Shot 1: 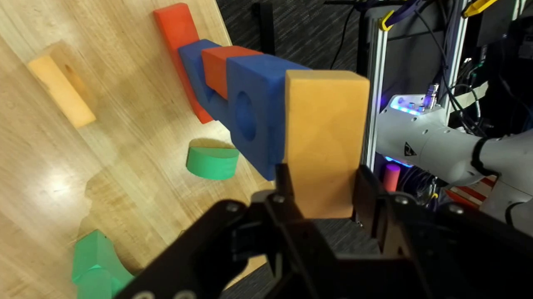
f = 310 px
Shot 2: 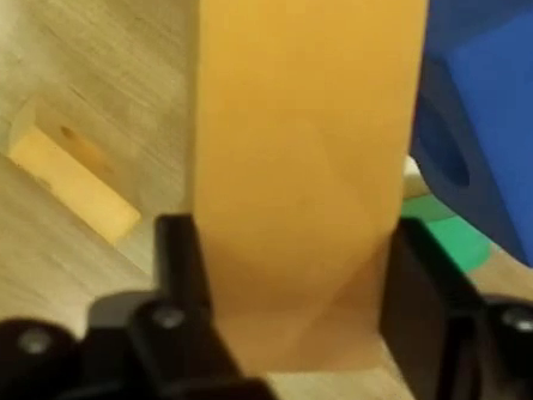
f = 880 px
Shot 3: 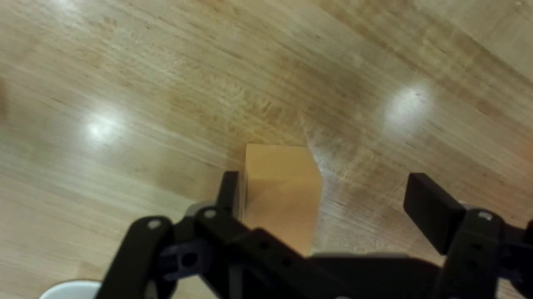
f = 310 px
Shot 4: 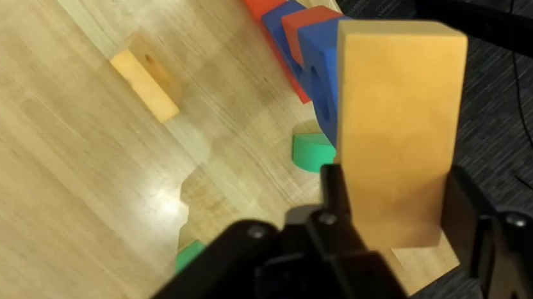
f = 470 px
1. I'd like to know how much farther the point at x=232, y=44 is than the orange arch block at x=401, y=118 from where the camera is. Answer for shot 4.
Taking the orange arch block at x=401, y=118 as the reference, the point at x=232, y=44 is farther away by 36.4 centimeters.
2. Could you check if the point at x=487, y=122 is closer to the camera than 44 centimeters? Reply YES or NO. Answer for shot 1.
NO
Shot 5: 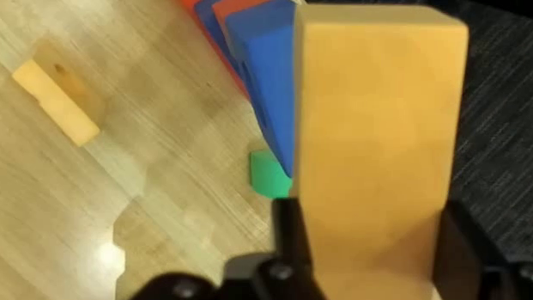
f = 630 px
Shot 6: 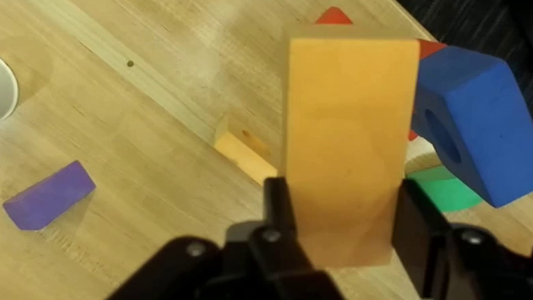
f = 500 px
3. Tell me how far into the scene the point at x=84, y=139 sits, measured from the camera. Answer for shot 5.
Looking through the camera, the point at x=84, y=139 is about 49.1 centimeters away.
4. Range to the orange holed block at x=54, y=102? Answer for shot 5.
The distance between the camera and the orange holed block at x=54, y=102 comes out to 47.9 centimeters.
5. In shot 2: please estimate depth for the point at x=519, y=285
From where the picture was taken, the point at x=519, y=285 is about 60.7 centimeters away.
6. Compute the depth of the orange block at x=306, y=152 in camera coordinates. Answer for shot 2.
The orange block at x=306, y=152 sits 16.1 centimeters from the camera.
